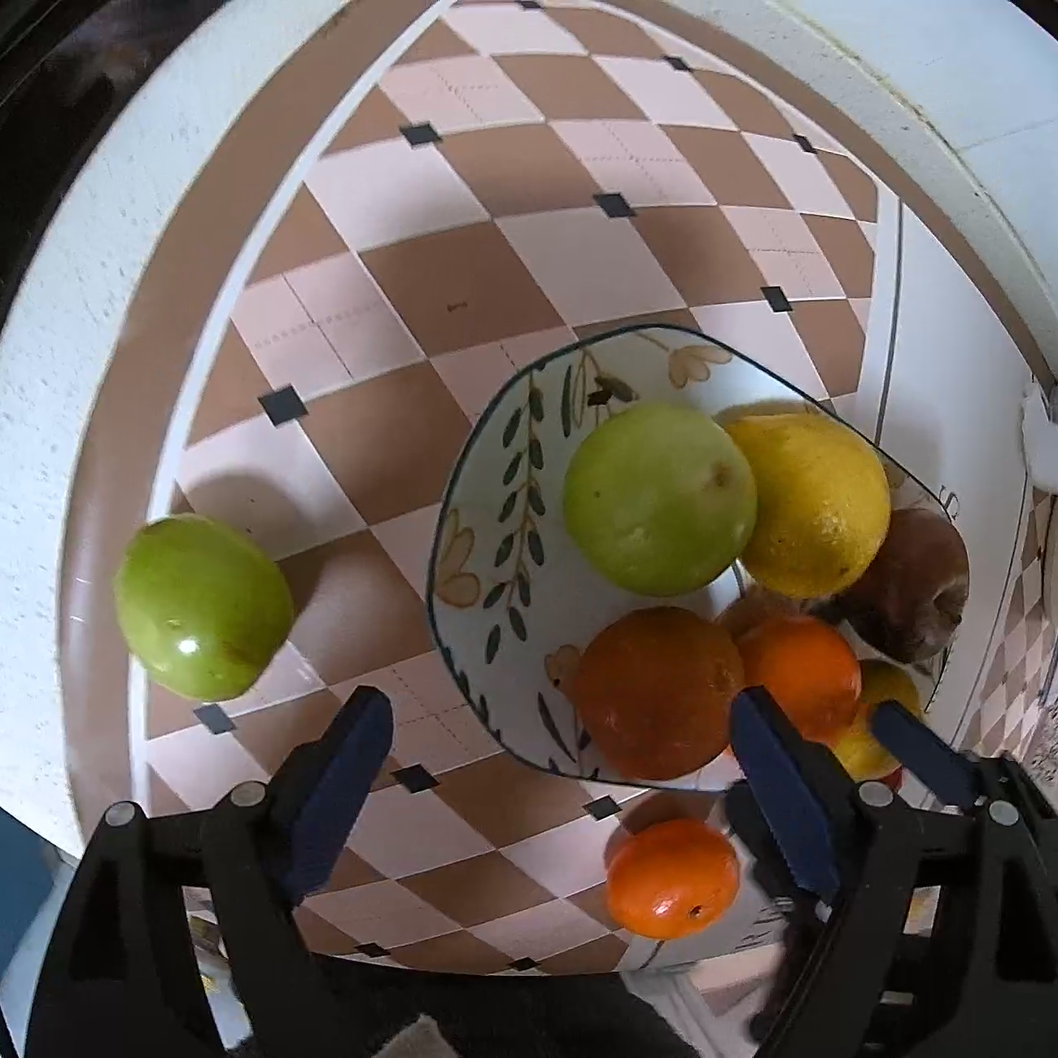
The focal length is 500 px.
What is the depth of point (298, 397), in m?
0.15
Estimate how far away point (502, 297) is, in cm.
15.9
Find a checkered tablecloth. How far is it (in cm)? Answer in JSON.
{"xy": [472, 268], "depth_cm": 15.4}
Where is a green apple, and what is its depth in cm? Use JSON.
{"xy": [659, 496], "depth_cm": 11.5}
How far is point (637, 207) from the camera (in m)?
0.17
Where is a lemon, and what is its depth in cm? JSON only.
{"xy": [815, 505], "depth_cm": 13.3}
